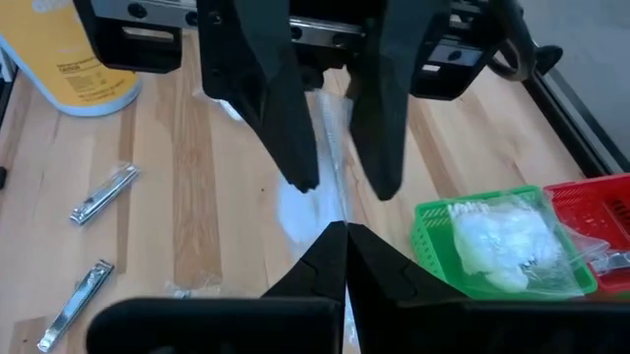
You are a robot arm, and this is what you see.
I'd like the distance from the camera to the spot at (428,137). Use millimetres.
Approximately 440 mm.

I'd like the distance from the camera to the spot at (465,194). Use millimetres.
Approximately 402 mm.

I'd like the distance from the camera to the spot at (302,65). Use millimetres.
Approximately 158 mm.

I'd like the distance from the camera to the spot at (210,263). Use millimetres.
Approximately 324 mm.

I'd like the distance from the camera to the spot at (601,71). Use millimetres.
Approximately 2051 mm.

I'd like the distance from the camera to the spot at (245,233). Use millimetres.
Approximately 343 mm.

